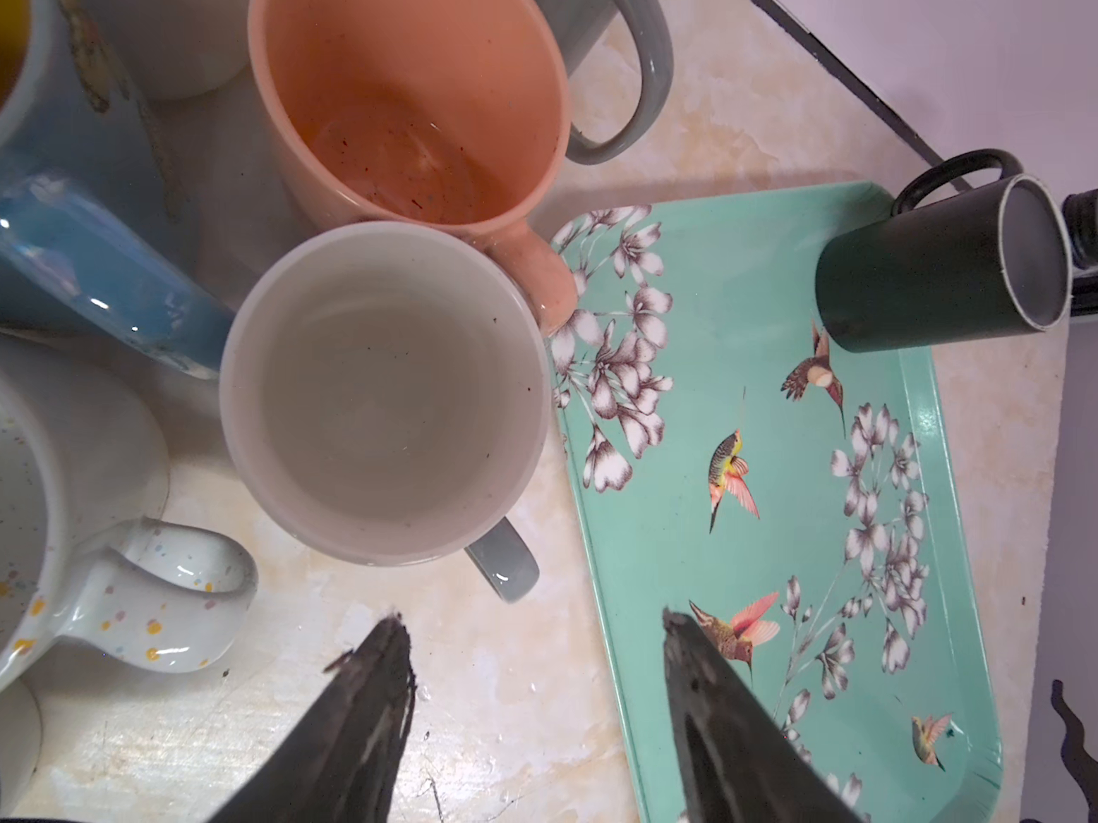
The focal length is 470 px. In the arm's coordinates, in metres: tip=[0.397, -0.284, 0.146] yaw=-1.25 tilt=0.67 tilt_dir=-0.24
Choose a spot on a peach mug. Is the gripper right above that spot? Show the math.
Peach mug: pixel (411, 101)
Where the gripper would land: (411, 524)
Error right in the image ≈ -0.010 m
Error up in the image ≈ 0.167 m
Image right, in the arm's axes = (cos(yaw), sin(yaw)) = (cos(-1.25), sin(-1.25)) = (0.315, -0.949)
Image up, in the arm's axes = (-sin(yaw), cos(yaw)) = (0.949, 0.315)
Move = error right × image right + error up × image up = -0.010 × (0.315, -0.949) + 0.167 × (0.949, 0.315) = (0.155, 0.062) m
New position = tip + move = (0.397, -0.284) + (0.155, 0.062) = (0.552, -0.222) m
Length of the move = √(0.155² + 0.062²) = 0.167 m
Lined up (within 0.02 m)? 0.167 ≥ 0.02, so no
